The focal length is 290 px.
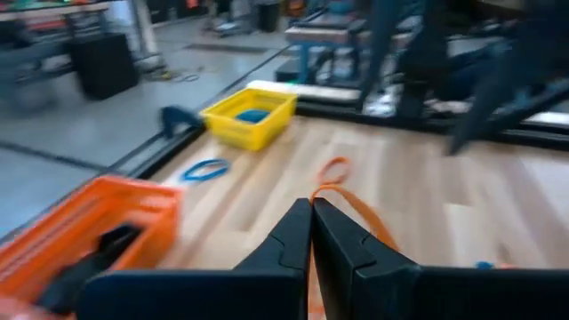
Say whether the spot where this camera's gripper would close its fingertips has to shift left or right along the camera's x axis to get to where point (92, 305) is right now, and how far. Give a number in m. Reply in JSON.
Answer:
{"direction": "left", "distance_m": 0.035}

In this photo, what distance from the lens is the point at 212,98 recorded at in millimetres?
3073

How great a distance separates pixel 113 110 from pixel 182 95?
69.1 cm

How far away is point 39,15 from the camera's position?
267.5cm

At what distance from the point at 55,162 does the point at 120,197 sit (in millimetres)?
2254

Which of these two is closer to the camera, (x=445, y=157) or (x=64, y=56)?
(x=445, y=157)

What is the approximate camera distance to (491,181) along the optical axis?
415mm

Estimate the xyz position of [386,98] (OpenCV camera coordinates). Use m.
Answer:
(0.218, -0.140, 0.625)

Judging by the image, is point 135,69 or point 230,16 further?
point 230,16

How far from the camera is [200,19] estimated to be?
19.411ft

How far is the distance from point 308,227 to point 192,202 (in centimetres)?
33.0

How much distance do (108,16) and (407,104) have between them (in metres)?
3.885

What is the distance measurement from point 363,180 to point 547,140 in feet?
1.126

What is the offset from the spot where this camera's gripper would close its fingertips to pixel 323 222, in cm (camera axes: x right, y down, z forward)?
(0.1, -0.2, -2.6)

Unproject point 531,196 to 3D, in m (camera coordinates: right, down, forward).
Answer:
(0.332, 0.047, 0.385)

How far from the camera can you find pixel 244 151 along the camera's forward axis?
0.488m

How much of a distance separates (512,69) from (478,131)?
2.7 centimetres

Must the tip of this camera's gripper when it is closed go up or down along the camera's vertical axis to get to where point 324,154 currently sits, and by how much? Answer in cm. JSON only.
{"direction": "up", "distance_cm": 3.3}

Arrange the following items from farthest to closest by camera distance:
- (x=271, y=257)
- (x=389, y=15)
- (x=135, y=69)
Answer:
(x=135, y=69), (x=389, y=15), (x=271, y=257)

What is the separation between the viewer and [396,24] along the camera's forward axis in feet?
0.426

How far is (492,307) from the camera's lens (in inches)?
1.44

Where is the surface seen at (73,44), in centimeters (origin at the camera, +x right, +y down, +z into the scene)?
(-206.9, -115.1, 276.6)

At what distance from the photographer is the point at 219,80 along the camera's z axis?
3.555 m

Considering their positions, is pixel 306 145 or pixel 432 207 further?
pixel 306 145

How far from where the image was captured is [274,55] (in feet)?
14.714

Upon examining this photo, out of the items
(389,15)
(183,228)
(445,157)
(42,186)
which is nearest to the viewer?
(389,15)

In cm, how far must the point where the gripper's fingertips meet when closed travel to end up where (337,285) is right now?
4.0
